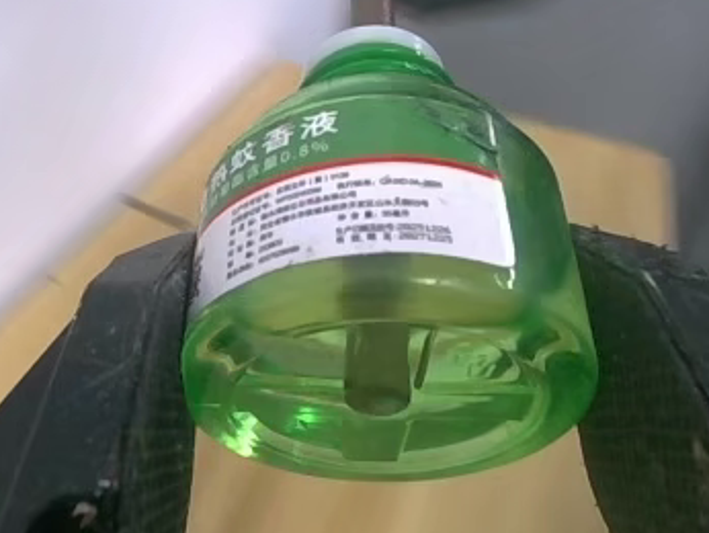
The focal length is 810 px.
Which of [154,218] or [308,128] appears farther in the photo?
[154,218]

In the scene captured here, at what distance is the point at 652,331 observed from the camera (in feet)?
0.234

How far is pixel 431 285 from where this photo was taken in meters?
0.070

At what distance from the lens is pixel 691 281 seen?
2.94 inches

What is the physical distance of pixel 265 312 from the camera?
7.3cm

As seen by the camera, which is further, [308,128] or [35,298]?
[35,298]

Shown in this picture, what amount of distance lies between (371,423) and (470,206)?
0.026 metres

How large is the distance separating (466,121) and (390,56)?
18 millimetres

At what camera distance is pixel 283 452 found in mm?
91

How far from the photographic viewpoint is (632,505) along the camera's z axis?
0.251ft

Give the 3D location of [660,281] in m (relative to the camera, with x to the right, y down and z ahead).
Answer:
(0.028, 0.001, 0.075)

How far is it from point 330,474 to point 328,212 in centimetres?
3.5

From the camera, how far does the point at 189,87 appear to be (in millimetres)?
496

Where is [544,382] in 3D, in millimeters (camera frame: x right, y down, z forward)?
(18, 11, 80)

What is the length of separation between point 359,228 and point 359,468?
0.110 feet

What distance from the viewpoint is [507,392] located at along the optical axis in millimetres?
81

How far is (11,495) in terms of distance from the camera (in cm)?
5.8

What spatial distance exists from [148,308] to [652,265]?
0.155 feet

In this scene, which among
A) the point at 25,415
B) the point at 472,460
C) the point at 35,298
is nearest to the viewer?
the point at 25,415

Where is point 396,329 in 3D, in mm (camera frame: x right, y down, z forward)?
(4, 5, 72)

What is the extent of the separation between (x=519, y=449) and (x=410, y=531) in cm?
20.6

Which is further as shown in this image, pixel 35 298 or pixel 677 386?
pixel 35 298

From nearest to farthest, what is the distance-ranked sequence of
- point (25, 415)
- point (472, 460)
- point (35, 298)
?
point (25, 415), point (472, 460), point (35, 298)
